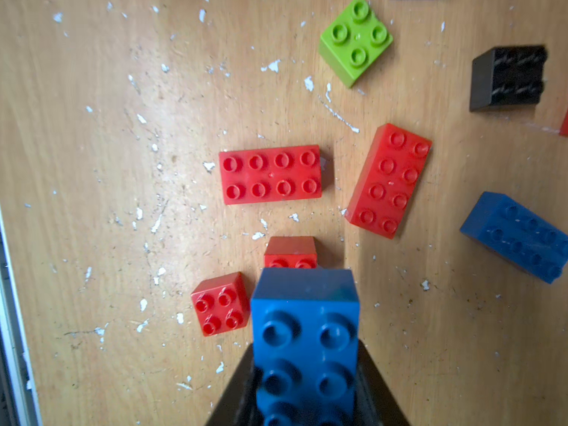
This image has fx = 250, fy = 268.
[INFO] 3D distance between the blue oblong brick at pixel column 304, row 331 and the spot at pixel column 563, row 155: 22.1cm
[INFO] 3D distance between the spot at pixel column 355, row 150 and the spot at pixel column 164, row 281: 16.7cm
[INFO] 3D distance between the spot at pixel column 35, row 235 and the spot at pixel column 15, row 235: 1.5cm
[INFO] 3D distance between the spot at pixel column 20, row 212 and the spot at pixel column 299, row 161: 20.6cm
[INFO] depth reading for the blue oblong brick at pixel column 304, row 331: 7.4cm
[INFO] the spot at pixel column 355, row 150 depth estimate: 17.3cm
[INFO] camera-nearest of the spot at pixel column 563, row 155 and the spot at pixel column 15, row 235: the spot at pixel column 563, row 155
